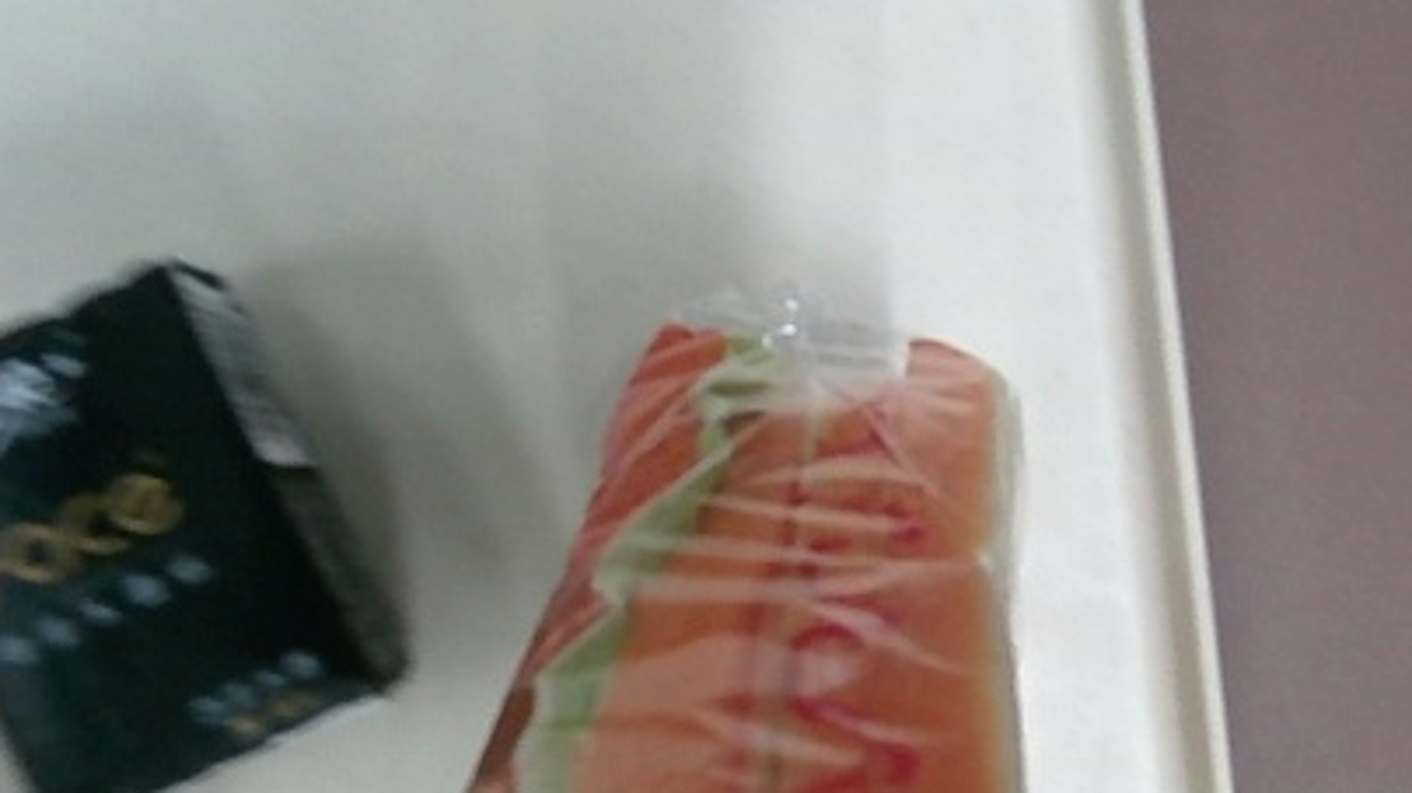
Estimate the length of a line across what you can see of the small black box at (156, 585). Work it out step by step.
True size ≈ 7.1 cm
Endpoints: (26, 324), (240, 752)
Apparent size = √((240 - 26)² + (752 - 324)²) = 479 px
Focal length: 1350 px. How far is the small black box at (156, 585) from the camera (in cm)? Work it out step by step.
Depth = focal length × true size / apparent size = 1350 × 7.1 / 479 = 20.0 cm
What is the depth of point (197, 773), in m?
0.200
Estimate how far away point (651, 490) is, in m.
0.133
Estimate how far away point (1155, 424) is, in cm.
24.4
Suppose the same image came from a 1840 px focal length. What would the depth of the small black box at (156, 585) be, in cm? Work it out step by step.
Depth = focal length × true size / apparent size = 1840 × 7.1 / 479 = 27.3 cm
